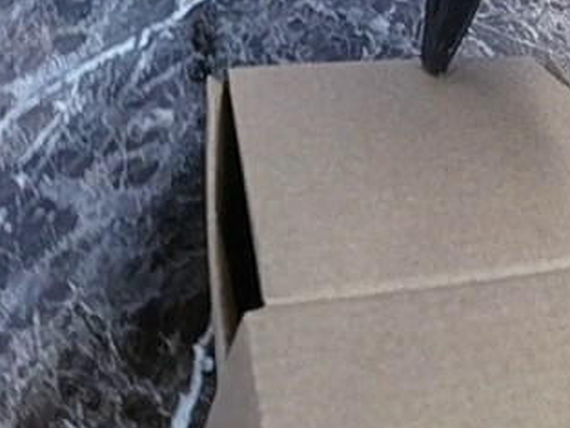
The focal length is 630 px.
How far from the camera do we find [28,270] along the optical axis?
212mm

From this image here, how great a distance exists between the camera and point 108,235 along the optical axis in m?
0.22

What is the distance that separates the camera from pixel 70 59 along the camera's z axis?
0.27m

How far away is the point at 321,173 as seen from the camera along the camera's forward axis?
137 millimetres

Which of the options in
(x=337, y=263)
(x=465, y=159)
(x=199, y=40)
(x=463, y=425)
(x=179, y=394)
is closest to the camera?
(x=463, y=425)

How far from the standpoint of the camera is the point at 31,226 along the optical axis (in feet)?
0.73

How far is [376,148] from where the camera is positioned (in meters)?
0.14

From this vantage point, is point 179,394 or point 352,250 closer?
point 352,250

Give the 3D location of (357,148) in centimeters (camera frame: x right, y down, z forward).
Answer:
(1.7, -1.5, 14.5)

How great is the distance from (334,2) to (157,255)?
0.497 ft

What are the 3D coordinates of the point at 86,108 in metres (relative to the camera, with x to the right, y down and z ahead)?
(-0.084, -0.044, 0.251)

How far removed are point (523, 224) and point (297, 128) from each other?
0.06m

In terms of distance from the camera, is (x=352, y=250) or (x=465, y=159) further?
(x=465, y=159)

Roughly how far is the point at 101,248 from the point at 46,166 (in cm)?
4.5

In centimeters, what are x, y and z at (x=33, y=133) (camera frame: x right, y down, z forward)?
(-10.4, -3.2, 24.4)

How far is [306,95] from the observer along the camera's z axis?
16.8 centimetres

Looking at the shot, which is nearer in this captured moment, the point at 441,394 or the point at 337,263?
the point at 441,394

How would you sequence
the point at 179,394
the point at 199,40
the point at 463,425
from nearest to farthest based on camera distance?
the point at 463,425, the point at 179,394, the point at 199,40

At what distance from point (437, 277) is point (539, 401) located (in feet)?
0.11

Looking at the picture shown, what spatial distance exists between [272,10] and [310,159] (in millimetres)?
165

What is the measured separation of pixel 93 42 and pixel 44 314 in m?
0.13

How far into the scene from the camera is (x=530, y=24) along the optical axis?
0.28 m

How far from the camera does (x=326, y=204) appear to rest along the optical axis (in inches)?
5.00
